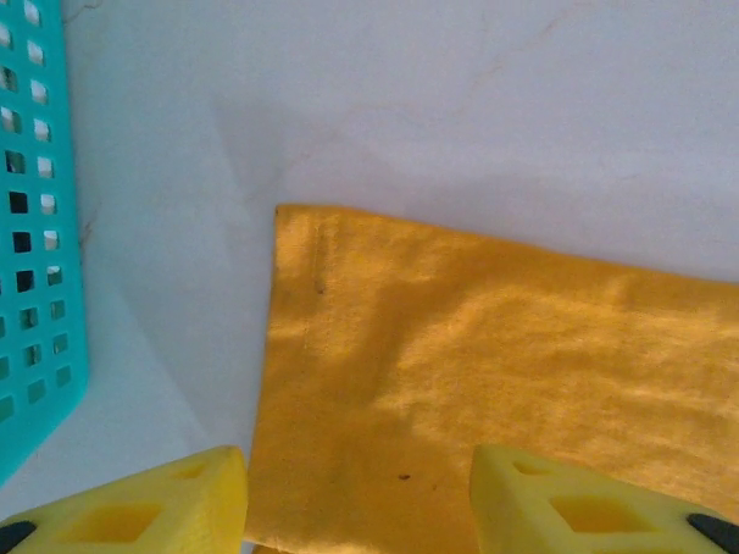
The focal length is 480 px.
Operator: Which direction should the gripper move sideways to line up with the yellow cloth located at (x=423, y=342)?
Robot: Right
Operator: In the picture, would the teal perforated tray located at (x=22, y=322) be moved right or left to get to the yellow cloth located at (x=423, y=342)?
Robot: Right
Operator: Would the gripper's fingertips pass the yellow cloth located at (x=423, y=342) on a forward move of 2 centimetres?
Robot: No
